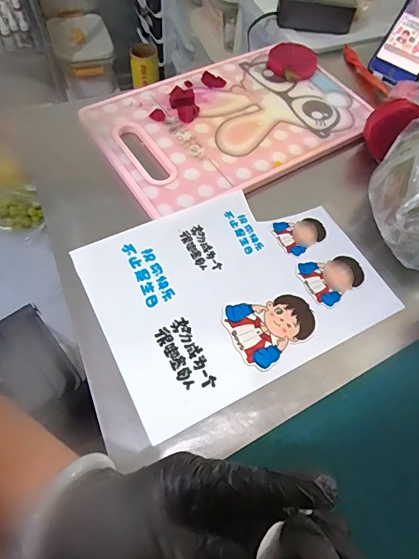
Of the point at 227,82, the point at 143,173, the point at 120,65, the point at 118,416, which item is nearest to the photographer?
the point at 118,416

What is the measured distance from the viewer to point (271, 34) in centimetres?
69.6

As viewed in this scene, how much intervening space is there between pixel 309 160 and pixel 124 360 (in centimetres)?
33.2

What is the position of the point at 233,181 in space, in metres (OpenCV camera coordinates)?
(0.029, -0.118, 0.489)

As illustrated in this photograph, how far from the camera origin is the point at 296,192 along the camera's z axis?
53.5 cm

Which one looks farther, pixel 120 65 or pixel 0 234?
pixel 120 65

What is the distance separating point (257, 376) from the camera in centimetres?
38.4

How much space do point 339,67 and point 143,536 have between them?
2.531 feet

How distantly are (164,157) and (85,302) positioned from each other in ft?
0.66

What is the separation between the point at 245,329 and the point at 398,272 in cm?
19.6

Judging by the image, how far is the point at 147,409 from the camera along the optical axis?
36.1 cm

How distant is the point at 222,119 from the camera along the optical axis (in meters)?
0.54

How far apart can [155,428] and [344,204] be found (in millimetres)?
384

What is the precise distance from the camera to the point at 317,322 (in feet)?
1.36

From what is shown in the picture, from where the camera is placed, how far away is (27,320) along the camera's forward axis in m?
0.86

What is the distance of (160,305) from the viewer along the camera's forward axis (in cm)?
41.6

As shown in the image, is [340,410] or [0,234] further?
[0,234]

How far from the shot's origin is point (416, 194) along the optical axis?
37.2cm

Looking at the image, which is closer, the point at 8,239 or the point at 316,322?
the point at 316,322

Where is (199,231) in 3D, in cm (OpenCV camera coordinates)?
(-1.1, -5.4, 45.4)

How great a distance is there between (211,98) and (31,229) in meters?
0.91

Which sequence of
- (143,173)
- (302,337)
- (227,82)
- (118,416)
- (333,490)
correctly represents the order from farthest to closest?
(227,82)
(143,173)
(302,337)
(118,416)
(333,490)

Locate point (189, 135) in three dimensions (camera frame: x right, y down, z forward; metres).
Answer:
(-0.025, -0.185, 0.519)
